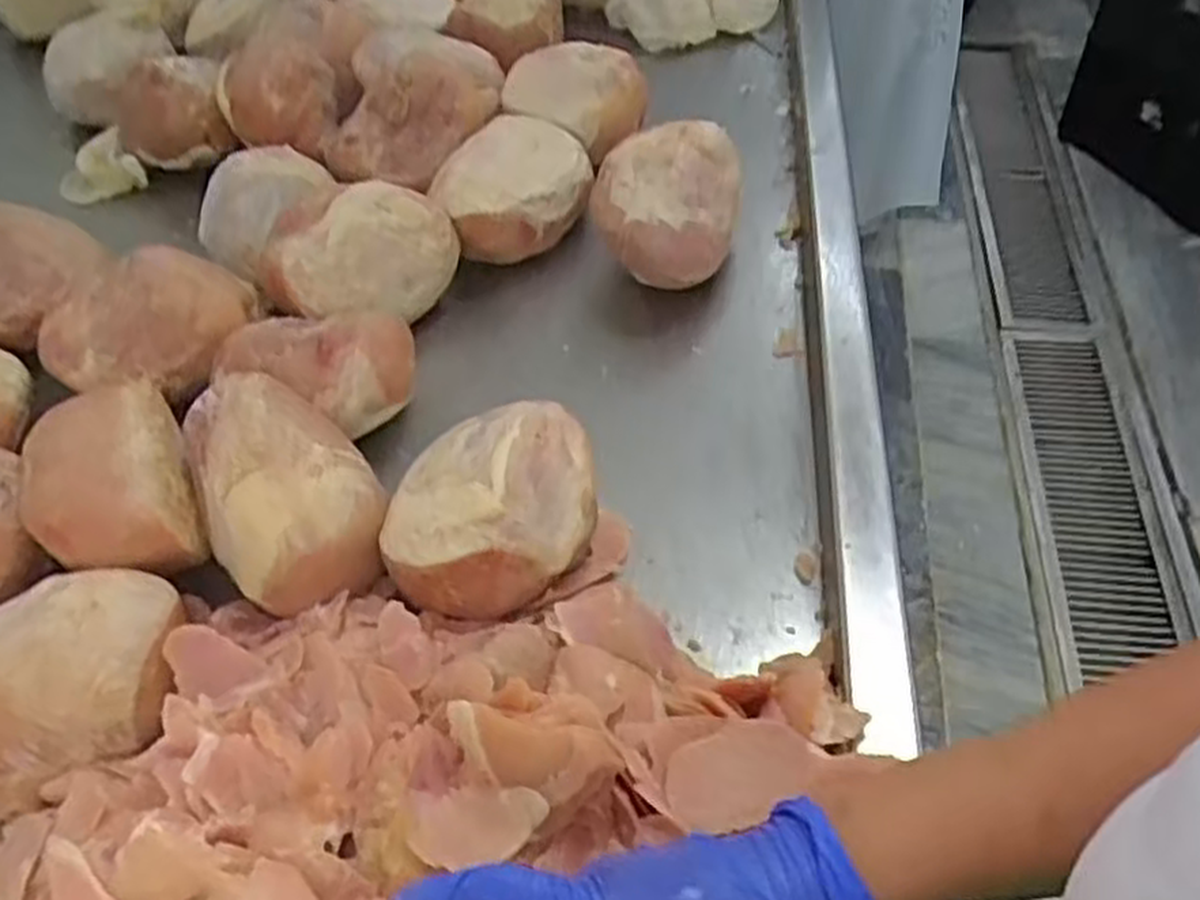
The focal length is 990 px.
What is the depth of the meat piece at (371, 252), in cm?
78.3
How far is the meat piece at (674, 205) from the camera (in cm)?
78.2
